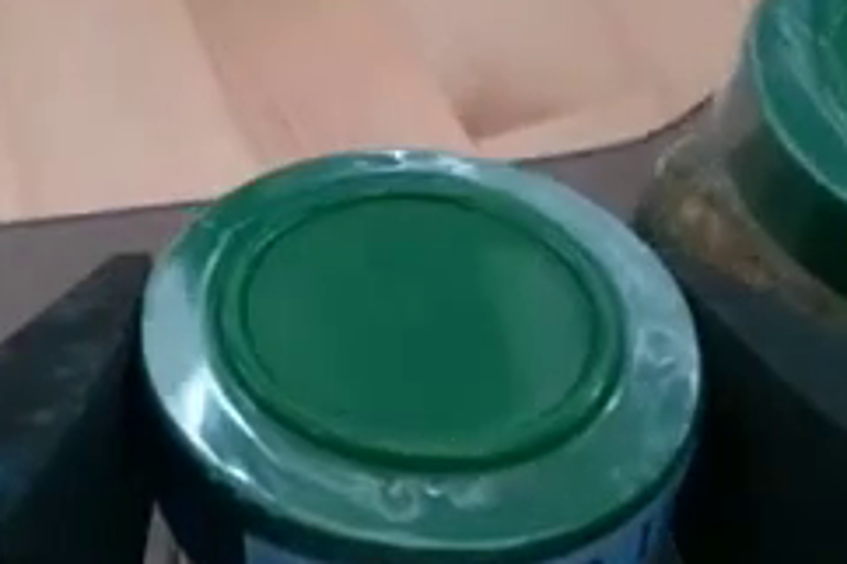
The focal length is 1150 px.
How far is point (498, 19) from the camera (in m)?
0.275
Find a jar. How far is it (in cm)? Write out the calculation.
Pixel: (425, 348)
Opposite edges: (159, 446), (687, 446)
Apparent size = 687 - 159 = 528 px
Physical size ≈ 3.7 cm
Depth = focal length · physical size / apparent size = 1150 · 3.7 / 528 = 8.1 cm
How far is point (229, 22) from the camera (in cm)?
27.9
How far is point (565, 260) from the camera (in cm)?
9.2
